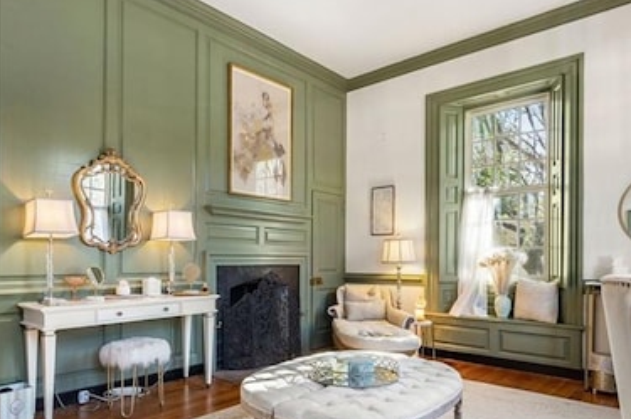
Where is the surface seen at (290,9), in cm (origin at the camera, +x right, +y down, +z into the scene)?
(-27, -192, 469)

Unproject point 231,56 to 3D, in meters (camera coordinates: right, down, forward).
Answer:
(-0.90, -1.57, 4.92)

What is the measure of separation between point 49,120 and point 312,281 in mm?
3353

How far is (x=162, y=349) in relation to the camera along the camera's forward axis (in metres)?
3.33

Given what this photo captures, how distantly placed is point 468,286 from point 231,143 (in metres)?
3.02

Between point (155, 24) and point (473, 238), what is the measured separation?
3.91 metres

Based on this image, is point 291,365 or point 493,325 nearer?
point 291,365

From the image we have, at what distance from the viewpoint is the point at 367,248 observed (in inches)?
235

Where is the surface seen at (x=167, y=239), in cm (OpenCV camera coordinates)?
(-129, 27, 382)

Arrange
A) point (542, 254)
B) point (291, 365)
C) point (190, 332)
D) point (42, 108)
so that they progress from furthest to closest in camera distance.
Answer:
point (542, 254) > point (190, 332) > point (42, 108) > point (291, 365)

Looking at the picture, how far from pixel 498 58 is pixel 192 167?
11.3ft

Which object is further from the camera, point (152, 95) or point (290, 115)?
point (290, 115)

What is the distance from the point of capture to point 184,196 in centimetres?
428

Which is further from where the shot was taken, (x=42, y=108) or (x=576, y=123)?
(x=576, y=123)

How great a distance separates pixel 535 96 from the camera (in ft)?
17.1

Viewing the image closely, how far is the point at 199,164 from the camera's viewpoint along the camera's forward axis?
4.44 metres

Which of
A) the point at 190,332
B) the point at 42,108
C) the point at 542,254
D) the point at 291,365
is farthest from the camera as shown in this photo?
the point at 542,254

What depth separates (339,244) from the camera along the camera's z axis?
6110 mm

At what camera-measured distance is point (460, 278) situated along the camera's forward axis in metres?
5.20

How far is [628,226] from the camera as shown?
427cm

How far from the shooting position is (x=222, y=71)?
4.81 metres

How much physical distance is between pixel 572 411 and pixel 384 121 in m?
3.89

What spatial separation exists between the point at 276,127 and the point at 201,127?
110 cm
